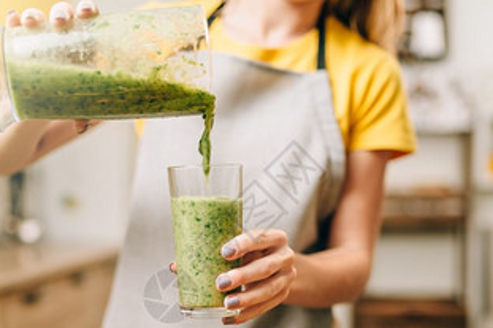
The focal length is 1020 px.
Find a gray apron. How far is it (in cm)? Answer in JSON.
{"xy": [271, 200], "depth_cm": 121.9}
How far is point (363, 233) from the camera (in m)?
1.263
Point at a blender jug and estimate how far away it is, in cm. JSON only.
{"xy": [100, 67], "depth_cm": 92.4}
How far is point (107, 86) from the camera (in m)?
0.928
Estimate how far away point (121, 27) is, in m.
0.932
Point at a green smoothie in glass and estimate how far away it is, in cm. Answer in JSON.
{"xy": [205, 233], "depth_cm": 93.6}
